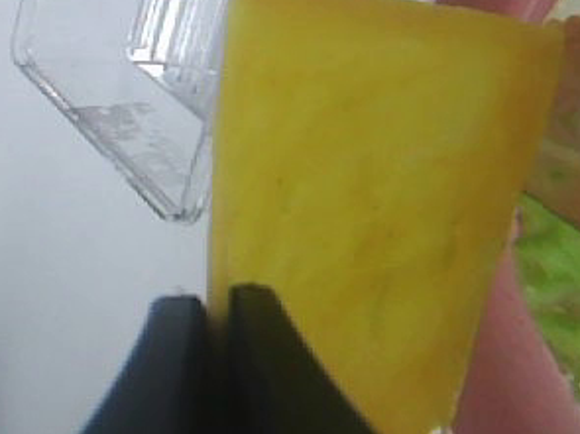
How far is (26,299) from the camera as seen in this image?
19.35 inches

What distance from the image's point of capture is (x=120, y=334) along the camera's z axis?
42.6 centimetres

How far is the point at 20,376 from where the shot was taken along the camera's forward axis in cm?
50.1

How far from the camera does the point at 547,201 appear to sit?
227 mm

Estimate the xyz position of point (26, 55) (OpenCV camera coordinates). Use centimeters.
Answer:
(-10.6, -6.4, 38.3)

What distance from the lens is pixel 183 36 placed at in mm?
375

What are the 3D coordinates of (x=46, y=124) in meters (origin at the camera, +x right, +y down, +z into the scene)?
(-0.118, -0.044, 0.467)

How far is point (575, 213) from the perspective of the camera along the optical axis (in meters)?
0.223

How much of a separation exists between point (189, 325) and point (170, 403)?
0.017m

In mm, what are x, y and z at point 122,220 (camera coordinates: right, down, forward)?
(-72, 2, 420)

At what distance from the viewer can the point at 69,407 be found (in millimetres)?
464

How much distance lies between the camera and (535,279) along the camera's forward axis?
23.3cm

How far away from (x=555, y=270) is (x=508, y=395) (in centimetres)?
4.2

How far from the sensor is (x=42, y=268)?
477 millimetres
